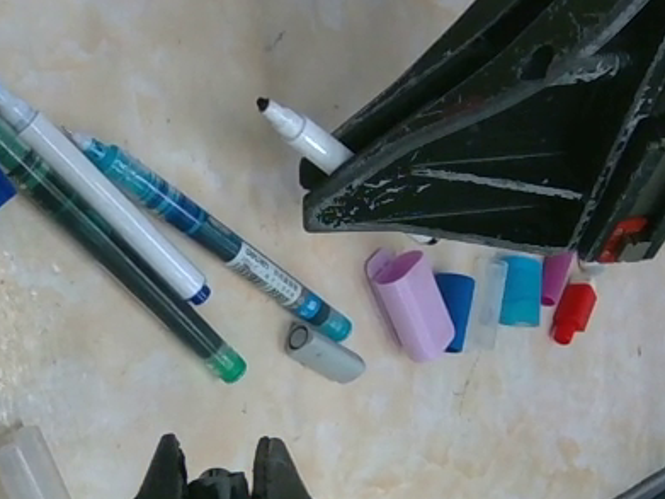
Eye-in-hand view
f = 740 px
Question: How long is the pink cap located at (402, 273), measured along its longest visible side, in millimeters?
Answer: About 46 mm

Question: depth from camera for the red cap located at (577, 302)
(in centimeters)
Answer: About 37.8 cm

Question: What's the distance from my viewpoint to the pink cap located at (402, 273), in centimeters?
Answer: About 27.2 cm

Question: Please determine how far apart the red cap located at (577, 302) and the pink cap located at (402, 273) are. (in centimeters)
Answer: About 15.7 cm

